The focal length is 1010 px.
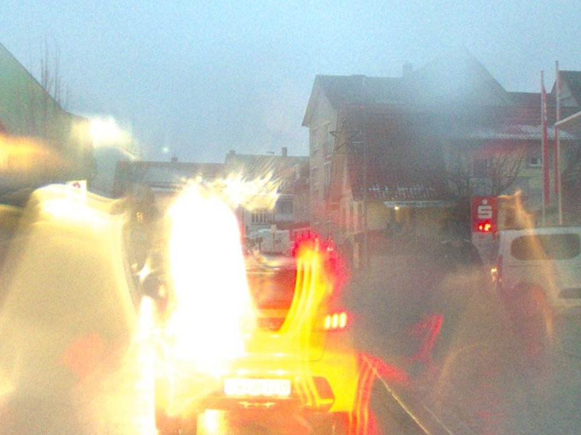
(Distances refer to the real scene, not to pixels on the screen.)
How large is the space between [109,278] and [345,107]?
81.0 ft

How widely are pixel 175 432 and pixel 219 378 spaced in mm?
507

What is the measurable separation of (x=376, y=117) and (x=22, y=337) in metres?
36.9

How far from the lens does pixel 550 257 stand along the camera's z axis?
2052 centimetres

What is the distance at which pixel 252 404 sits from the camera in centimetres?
757

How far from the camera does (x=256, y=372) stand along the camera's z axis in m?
7.60

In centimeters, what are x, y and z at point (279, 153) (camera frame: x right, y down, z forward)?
(-9, -47, 771)

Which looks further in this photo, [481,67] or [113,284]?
[481,67]

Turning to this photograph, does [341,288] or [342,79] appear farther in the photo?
[342,79]

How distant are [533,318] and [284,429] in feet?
45.3

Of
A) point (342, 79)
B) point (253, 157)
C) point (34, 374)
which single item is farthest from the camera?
point (342, 79)

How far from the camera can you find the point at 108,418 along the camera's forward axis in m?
9.09

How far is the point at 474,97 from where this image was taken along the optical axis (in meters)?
66.0

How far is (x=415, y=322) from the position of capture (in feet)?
65.7

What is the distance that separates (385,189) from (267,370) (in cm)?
4630

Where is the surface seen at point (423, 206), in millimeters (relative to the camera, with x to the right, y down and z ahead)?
(7048, -536, 53758)

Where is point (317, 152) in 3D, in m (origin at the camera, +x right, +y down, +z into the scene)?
(1.94, -4.46, 72.94)

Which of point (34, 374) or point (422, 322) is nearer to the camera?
point (34, 374)

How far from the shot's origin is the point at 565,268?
67.2ft

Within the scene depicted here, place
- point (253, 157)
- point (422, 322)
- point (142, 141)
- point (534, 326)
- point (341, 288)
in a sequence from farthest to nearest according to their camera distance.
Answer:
point (142, 141), point (422, 322), point (534, 326), point (341, 288), point (253, 157)

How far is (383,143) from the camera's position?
55.7m

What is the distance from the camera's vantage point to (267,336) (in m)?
7.63

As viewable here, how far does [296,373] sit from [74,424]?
2.18m
